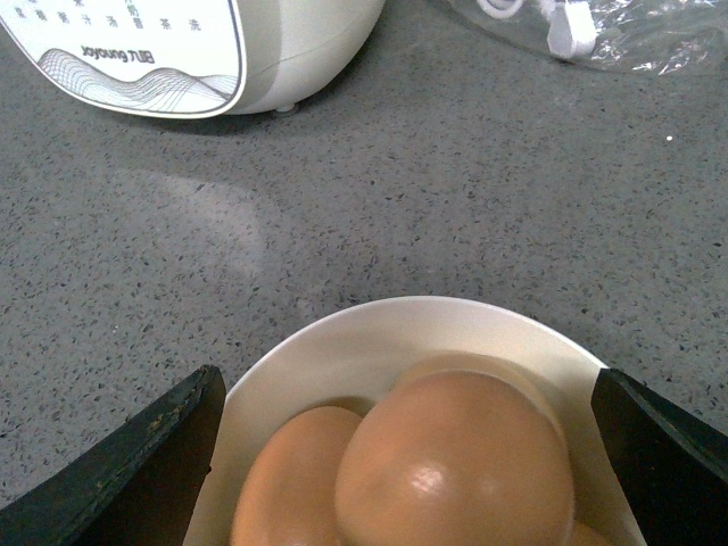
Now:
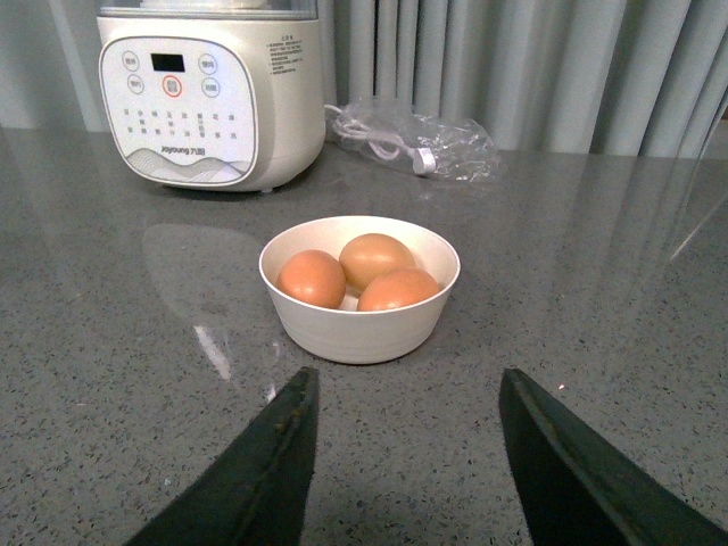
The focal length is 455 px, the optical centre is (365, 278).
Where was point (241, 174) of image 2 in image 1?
[226, 99]
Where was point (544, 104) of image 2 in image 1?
out of view
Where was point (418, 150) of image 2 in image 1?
[563, 7]
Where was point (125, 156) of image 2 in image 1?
[36, 61]
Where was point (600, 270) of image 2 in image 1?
out of view
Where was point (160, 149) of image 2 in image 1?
[81, 51]
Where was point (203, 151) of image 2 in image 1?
[149, 56]
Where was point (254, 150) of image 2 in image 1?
[239, 55]
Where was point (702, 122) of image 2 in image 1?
out of view
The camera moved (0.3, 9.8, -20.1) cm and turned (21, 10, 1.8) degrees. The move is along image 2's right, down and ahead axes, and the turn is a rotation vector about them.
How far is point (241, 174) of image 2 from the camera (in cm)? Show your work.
In image 1: (226, 99)
Lens distortion: small
With the camera's turn undone = (226, 99) rotated by (-21, -10, -1.8) degrees = (143, 274)
Parallax in y = 274 - 174 = 100 px
Pixels from centre = 274 - 278 = -4 px
Depth = (focal length * move down - pixels from centre * move ahead) / parallax = (455 * 9.8 - (-4) * (-20.1)) / 100 = (4459 - 80.4) / 100 = 4378.6 / 100 = 43.8 cm
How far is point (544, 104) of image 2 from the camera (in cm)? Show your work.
In image 1: out of view, so can't triangulate
Depth: about 66.5 cm
